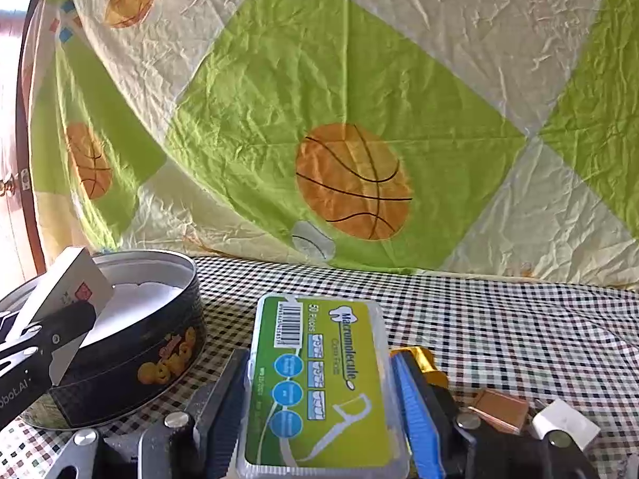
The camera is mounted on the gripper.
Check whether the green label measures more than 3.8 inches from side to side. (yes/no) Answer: no
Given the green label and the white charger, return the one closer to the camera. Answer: green label
